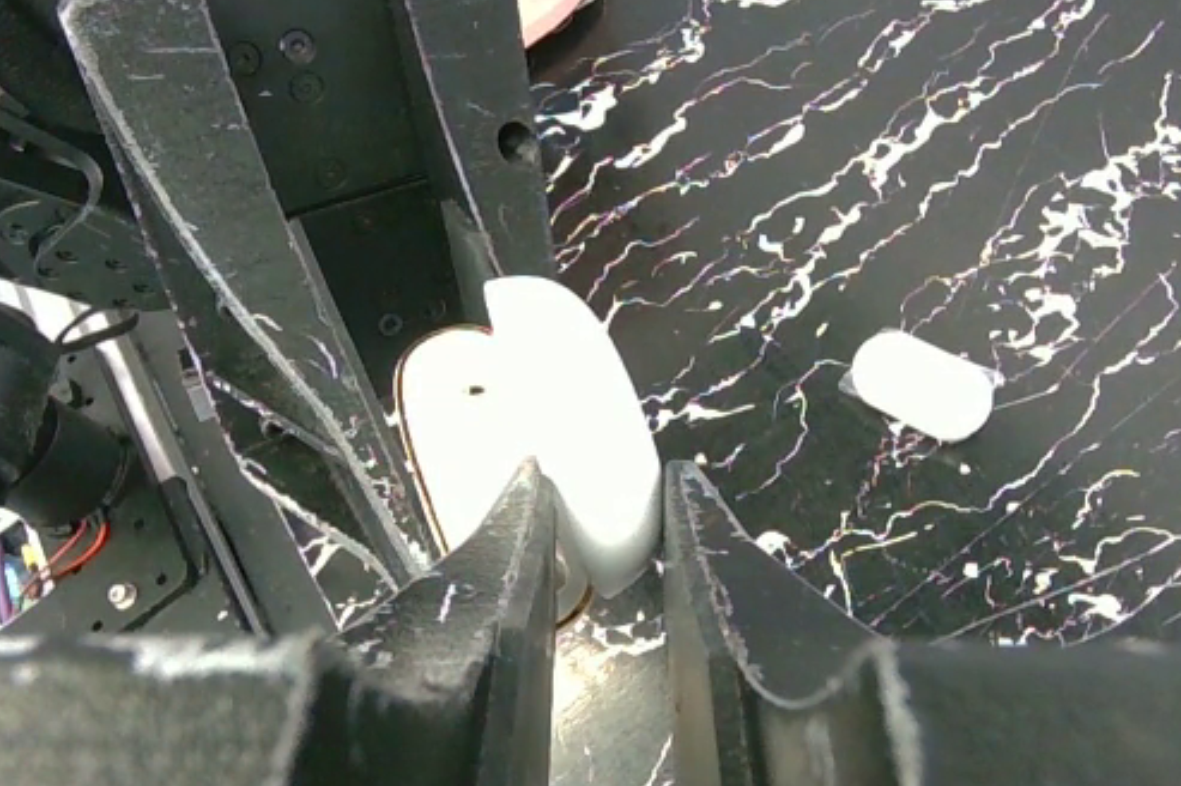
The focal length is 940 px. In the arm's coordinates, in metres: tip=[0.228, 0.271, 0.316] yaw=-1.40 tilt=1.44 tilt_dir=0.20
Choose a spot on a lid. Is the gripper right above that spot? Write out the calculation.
Lid: at (609, 454)
Going straight down, the gripper lands at: (774, 768)
Offset right in the picture ≈ 0.003 m
Offset up in the picture ≈ -0.004 m
Picture right, in the arm's axes = (cos(yaw), sin(yaw)) = (cos(-1.40), sin(-1.40)) = (0.170, -0.985)
Picture up, in the arm's axes = (-sin(yaw), cos(yaw)) = (0.985, 0.170)
Move = offset right · picture right + offset up · picture up = 0.003 · (0.170, -0.985) + (-0.004) · (0.985, 0.170) = (-0.003, -0.004) m
Goal = tip + move = (0.228, 0.271) + (-0.003, -0.004) = (0.225, 0.267) m
Length of the move = √((-0.003)² + (-0.004)²) = 0.005 m
Lined up (within 0.02 m)? 0.005 < 0.02, so yes
